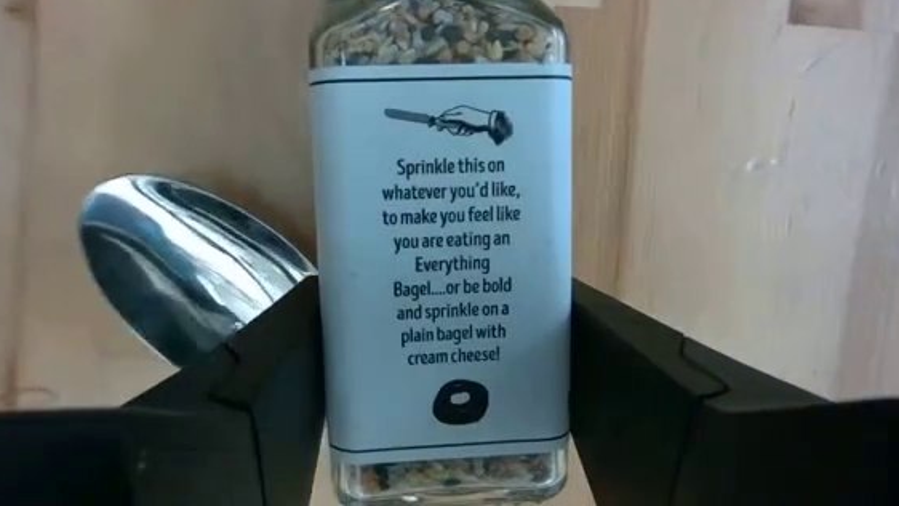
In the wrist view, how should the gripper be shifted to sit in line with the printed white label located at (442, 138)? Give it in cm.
left 0 centimeters; up 4 centimeters
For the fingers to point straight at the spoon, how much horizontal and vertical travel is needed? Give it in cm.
left 5 centimeters; up 1 centimeter
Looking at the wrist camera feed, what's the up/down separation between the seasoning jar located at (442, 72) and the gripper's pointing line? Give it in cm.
up 5 centimeters
